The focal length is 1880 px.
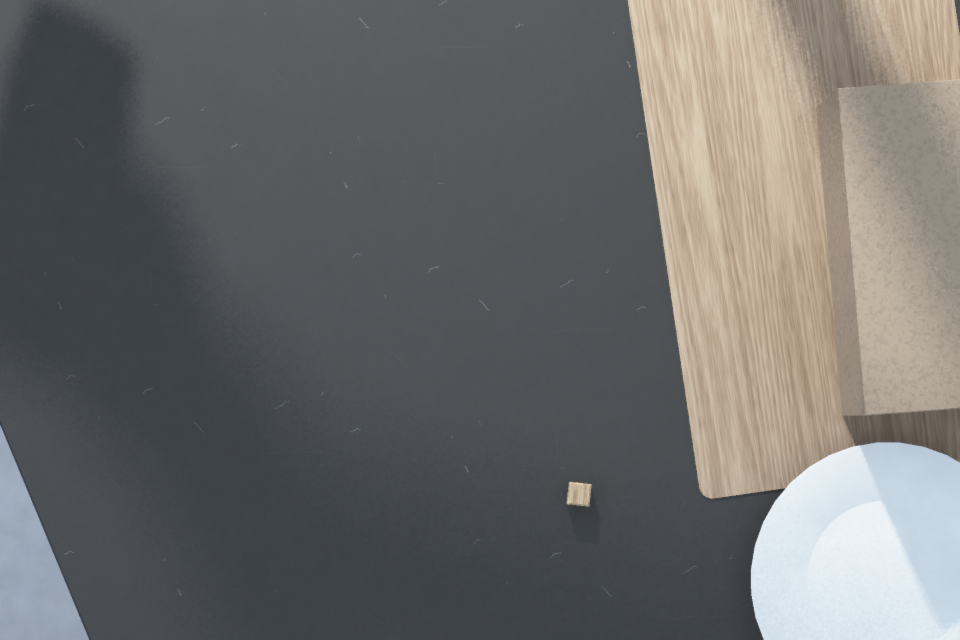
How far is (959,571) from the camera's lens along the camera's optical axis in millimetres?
1508

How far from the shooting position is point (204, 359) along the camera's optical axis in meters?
1.521

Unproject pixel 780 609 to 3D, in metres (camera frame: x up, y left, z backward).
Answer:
(-0.231, -0.240, -1.499)

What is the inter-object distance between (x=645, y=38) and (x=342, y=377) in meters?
0.370

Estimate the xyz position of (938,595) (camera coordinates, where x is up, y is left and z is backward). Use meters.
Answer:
(-0.221, -0.368, -1.508)

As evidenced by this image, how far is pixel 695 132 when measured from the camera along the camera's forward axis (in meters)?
1.529

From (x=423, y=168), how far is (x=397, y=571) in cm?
32.7

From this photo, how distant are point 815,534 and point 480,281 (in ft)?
1.107

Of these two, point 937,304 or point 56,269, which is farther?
point 56,269

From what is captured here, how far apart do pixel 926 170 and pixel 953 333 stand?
0.413 ft

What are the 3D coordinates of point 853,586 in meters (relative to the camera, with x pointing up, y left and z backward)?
(-0.214, -0.300, -1.508)

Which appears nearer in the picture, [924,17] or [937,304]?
[937,304]

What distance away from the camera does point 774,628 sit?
4.907ft

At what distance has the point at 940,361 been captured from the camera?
142.8 centimetres

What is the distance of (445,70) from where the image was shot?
1.533 metres

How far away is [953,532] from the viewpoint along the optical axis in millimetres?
1509

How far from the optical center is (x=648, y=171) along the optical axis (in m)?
1.529

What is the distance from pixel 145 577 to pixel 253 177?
0.334 meters

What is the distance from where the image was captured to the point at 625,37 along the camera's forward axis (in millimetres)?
1534

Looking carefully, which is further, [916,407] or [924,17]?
[924,17]

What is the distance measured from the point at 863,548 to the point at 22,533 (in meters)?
1.186
